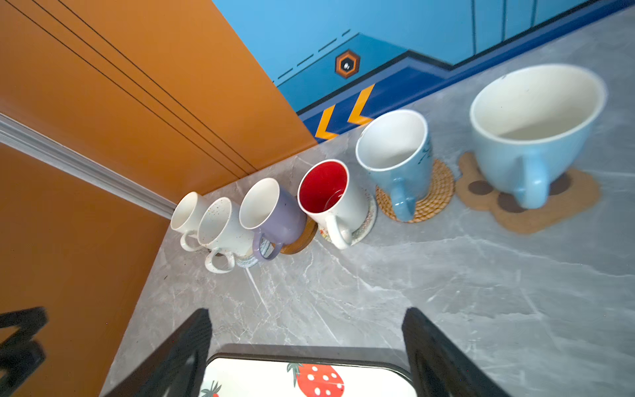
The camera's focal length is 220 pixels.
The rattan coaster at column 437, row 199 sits 10.8 in from the gripper's fingertips.
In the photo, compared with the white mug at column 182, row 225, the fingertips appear lower.
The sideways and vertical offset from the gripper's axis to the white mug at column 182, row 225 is 9.7 in left and 6.4 in down.
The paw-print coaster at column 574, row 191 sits 12.2 in from the gripper's fingertips.
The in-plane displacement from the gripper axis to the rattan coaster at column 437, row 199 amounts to 7.0 in right and 2.2 in down.
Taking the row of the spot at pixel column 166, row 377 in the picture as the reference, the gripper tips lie above it.
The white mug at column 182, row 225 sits 16.7 in from the gripper's fingertips.
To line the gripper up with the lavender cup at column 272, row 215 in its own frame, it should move 2.1 in left and 3.7 in down.
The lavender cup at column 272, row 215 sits 9.8 in from the gripper's fingertips.
